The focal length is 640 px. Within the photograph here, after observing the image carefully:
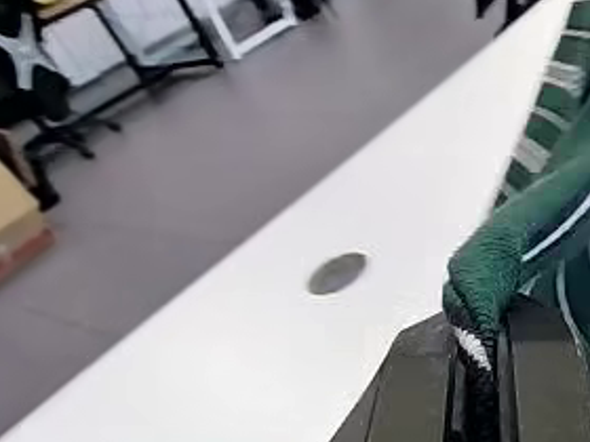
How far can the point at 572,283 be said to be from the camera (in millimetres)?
104

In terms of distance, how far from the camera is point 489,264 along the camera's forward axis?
0.088 m

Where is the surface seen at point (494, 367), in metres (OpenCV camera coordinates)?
(0.024, 0.018, 0.073)

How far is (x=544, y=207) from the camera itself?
0.323 ft

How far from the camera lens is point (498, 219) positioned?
9.8 centimetres

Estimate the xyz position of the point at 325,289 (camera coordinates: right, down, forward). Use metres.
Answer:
(0.024, 0.054, 0.509)

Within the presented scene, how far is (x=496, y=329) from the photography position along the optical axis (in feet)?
0.258

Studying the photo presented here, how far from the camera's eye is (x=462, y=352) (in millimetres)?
76

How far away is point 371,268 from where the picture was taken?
507 mm

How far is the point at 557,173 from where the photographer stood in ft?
0.351

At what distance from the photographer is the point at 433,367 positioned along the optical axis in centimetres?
7.3
